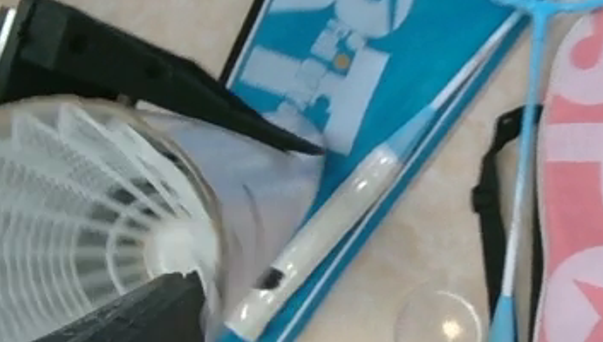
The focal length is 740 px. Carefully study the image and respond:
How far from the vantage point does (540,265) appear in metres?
0.487

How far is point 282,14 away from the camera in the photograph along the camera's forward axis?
583 mm

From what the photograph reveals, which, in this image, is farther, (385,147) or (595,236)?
(385,147)

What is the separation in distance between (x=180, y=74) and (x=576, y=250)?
306mm

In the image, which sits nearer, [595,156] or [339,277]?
[595,156]

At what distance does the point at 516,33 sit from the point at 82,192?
1.418 feet

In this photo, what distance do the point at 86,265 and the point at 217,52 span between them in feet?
1.449

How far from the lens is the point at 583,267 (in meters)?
0.465

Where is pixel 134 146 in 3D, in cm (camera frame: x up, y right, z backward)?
(0.5, -3.3, -16.0)

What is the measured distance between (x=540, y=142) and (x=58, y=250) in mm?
389

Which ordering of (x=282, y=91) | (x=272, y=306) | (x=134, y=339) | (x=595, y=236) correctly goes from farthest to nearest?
(x=282, y=91) → (x=272, y=306) → (x=595, y=236) → (x=134, y=339)

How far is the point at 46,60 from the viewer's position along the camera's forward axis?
255 millimetres

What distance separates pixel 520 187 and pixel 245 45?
23.7 cm

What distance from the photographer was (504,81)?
53.7cm

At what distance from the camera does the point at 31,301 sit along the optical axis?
17.9 centimetres

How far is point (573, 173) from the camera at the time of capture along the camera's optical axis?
485 mm

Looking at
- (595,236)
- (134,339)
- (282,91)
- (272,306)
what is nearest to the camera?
(134,339)

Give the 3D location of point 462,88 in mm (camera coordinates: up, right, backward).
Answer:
(61, 118, -532)

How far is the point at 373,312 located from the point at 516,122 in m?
0.170

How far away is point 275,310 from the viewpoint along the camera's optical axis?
522 mm

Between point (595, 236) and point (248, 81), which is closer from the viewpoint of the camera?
point (595, 236)

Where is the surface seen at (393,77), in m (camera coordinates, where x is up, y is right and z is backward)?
(0.069, 0.070, -0.546)

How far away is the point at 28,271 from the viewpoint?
178 millimetres
